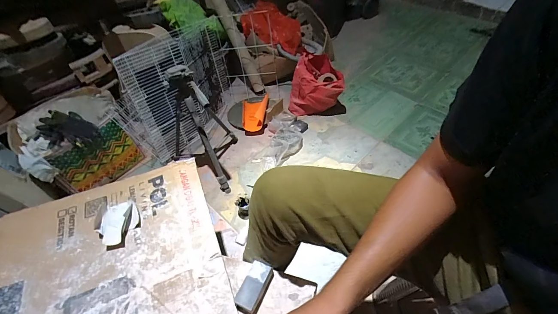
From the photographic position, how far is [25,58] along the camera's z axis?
1.147m

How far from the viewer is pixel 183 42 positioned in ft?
4.135

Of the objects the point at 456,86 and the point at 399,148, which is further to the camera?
the point at 456,86

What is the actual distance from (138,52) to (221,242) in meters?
0.782

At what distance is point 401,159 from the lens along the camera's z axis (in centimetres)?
125.8

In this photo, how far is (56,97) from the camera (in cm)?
123.9

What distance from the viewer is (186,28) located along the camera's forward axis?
51.45 inches

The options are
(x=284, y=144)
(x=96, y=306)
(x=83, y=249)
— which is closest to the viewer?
(x=96, y=306)

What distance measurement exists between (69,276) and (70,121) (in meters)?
0.703

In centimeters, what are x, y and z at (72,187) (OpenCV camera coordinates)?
(-84.7, 12.4, 112.7)

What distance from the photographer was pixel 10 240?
0.638 meters

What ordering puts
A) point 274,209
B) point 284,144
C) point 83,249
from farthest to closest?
point 284,144 → point 83,249 → point 274,209

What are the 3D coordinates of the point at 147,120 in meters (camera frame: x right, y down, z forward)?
(-0.549, -0.151, 1.143)

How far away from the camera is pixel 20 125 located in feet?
3.711

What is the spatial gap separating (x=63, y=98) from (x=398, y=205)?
145.8cm

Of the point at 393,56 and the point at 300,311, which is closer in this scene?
the point at 300,311

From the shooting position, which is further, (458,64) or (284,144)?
(458,64)

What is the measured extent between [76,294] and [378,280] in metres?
0.599

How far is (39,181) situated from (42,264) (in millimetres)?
604

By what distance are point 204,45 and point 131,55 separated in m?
0.412

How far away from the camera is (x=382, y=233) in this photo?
35.0cm

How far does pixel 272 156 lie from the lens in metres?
1.302

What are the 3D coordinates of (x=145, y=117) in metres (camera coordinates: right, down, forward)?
(-0.550, -0.162, 1.134)
